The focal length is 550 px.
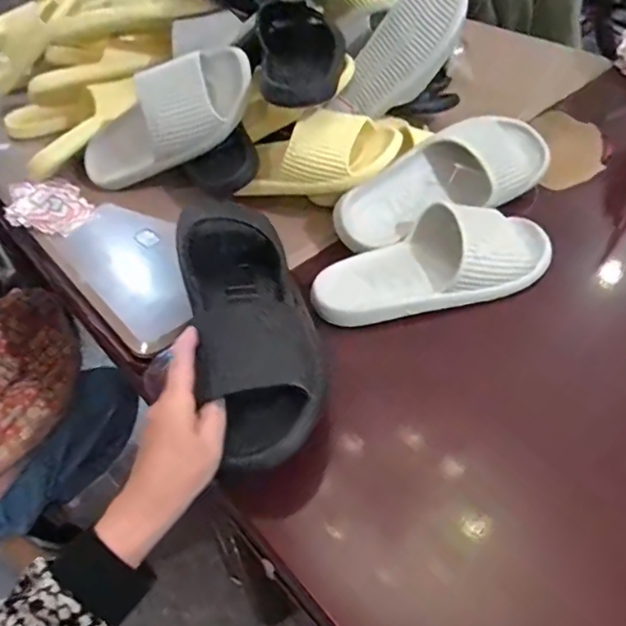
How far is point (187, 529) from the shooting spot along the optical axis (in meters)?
1.106

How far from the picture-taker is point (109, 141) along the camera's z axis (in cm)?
78.0

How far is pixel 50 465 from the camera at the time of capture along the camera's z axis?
32.60 inches

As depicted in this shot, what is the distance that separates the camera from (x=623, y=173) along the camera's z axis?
0.761 meters

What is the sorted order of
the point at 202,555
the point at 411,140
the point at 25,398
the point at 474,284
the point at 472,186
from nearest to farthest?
the point at 474,284 → the point at 472,186 → the point at 411,140 → the point at 25,398 → the point at 202,555

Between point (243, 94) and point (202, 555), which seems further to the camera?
point (202, 555)

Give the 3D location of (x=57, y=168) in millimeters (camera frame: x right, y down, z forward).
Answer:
(-368, -208, 782)

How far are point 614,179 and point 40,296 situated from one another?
98.5 centimetres

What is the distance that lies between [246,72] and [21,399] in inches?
23.13

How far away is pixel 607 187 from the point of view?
744mm

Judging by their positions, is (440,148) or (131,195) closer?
(440,148)

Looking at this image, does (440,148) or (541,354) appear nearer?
(541,354)

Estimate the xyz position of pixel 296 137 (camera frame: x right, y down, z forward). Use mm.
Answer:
(-20, -209, 655)

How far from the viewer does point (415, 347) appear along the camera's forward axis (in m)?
0.596

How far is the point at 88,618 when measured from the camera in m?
0.353

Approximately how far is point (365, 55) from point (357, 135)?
176 mm

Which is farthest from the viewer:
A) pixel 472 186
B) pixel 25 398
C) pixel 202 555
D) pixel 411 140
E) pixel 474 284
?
pixel 202 555

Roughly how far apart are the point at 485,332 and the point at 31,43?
33.77 inches

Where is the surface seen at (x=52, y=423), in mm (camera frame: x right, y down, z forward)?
(-403, 171, 841)

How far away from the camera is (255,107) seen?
0.810 metres

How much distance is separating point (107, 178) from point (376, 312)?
1.464 feet

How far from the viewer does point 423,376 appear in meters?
0.601

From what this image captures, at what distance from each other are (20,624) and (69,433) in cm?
53.5
